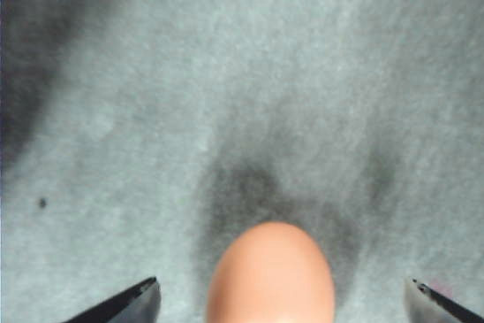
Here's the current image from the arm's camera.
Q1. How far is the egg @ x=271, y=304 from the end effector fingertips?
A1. The egg @ x=271, y=304 lies roughly 0.5 inches from the fingertips.

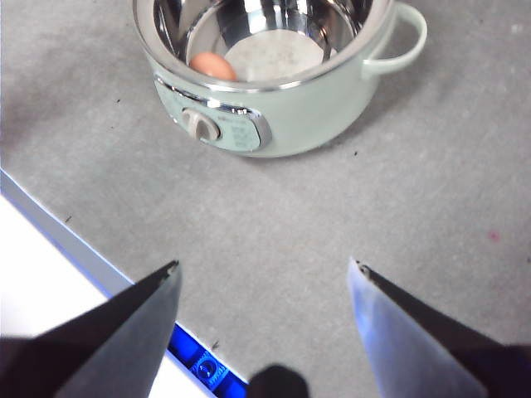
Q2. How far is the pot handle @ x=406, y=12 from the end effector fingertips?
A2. The pot handle @ x=406, y=12 lies roughly 11.5 inches from the fingertips.

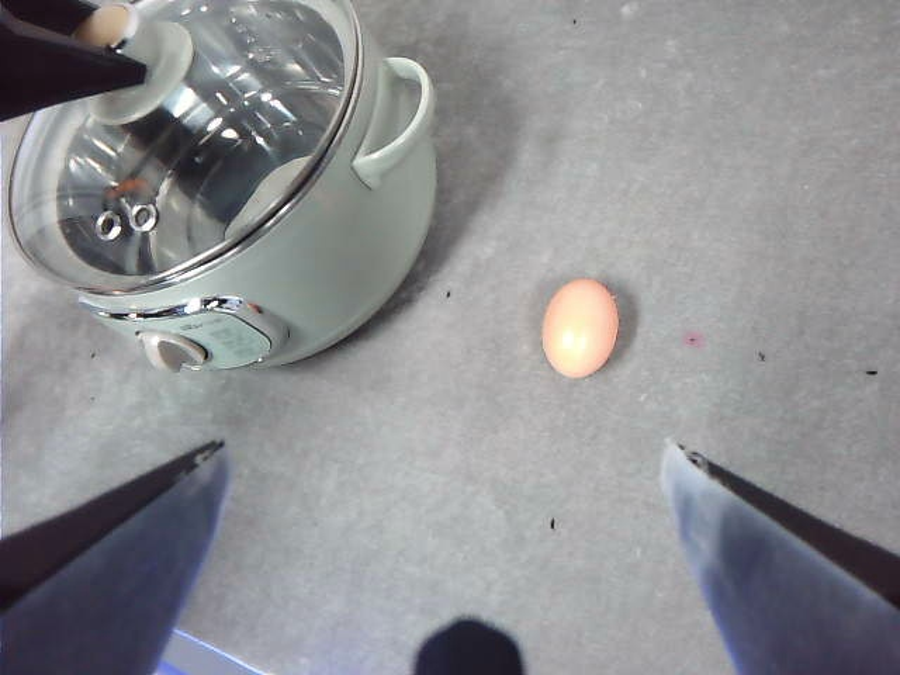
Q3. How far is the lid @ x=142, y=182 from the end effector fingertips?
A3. The lid @ x=142, y=182 lies roughly 16.0 inches from the fingertips.

